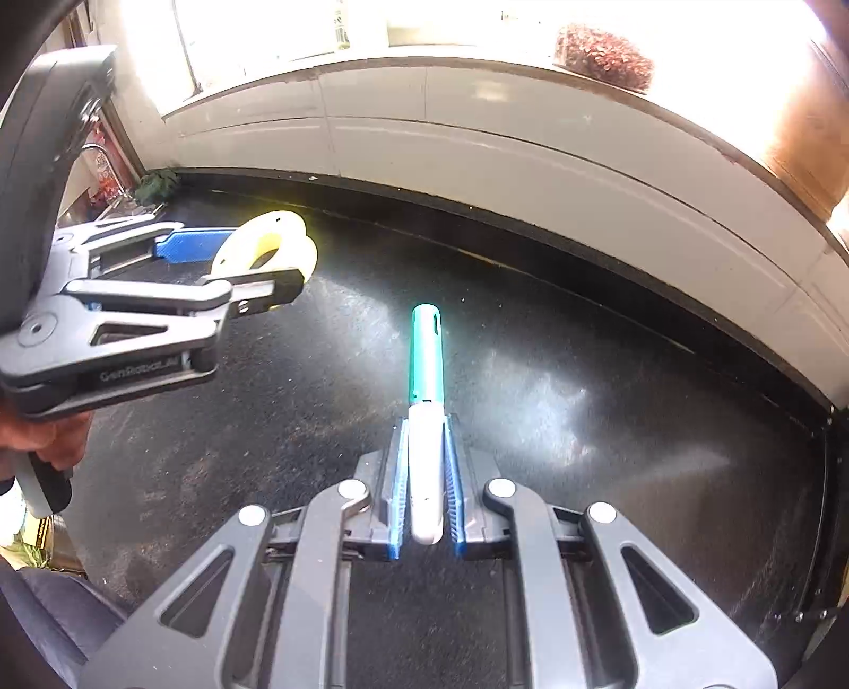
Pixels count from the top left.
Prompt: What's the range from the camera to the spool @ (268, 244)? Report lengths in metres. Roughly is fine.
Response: 0.16 m

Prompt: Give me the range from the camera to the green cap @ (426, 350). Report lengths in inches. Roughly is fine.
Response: 5 in

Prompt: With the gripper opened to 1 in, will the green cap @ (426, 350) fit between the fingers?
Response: Yes

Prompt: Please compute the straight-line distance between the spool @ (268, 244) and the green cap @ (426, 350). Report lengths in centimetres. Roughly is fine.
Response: 11 cm

